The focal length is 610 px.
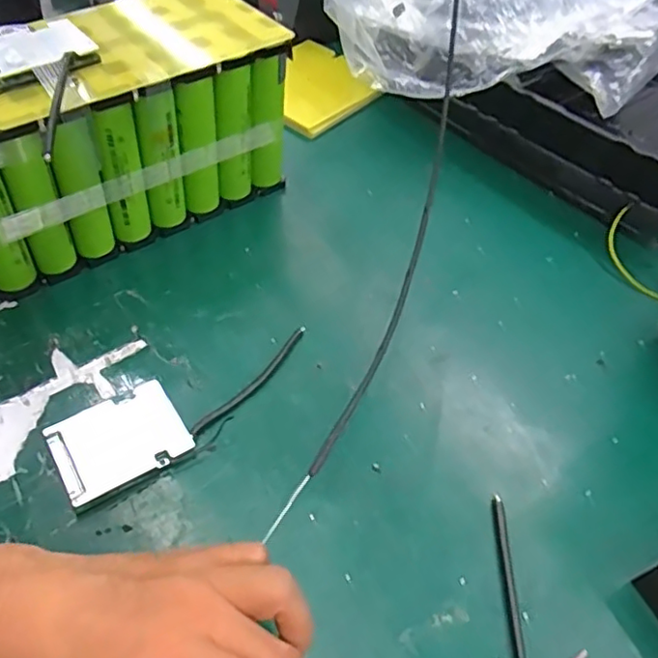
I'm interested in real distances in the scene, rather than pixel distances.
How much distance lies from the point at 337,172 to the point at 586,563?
1.286 ft

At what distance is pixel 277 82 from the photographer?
1.592ft

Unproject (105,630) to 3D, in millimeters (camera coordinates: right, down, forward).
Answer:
(-94, 124, 249)

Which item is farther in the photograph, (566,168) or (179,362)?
(566,168)

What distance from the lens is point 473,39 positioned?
55.9 centimetres

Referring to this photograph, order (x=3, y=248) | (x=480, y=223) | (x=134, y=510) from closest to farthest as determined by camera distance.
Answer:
(x=134, y=510), (x=3, y=248), (x=480, y=223)

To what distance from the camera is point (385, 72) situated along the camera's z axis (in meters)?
0.553

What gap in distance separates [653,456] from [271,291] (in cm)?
28.1

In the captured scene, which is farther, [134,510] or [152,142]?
[152,142]

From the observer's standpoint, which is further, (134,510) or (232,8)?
(232,8)

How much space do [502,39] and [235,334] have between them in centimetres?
36.2

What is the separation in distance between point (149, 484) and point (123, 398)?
0.065m

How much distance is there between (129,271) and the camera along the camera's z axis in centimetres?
48.3

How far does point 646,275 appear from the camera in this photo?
1.727 feet

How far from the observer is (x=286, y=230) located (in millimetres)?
533

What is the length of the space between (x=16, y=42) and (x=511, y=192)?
1.456ft

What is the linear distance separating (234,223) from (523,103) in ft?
0.928

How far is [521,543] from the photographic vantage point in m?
0.372

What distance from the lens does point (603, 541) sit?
1.246ft

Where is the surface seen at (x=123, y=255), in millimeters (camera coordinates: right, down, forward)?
(-177, -64, 492)

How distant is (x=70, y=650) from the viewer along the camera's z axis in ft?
0.809

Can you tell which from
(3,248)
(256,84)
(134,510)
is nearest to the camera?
(134,510)

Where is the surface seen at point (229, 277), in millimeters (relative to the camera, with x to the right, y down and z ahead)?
(-85, -44, 491)
